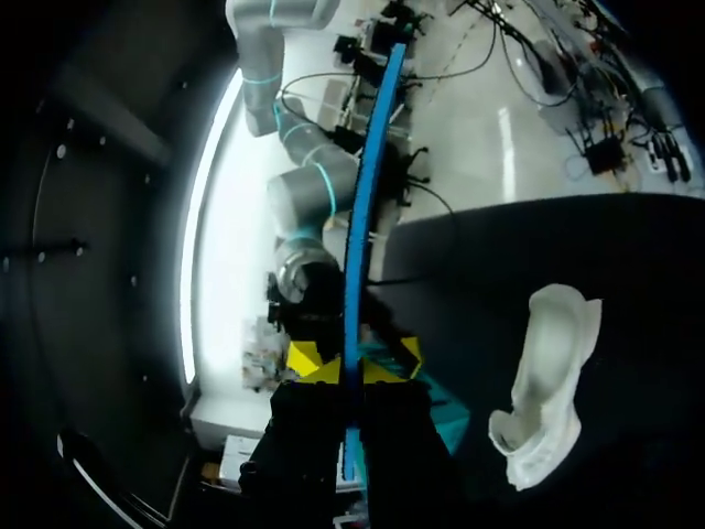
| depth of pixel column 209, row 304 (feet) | 9.1 |
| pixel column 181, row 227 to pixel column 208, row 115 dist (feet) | 5.1 |
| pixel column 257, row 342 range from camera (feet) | 9.7 |
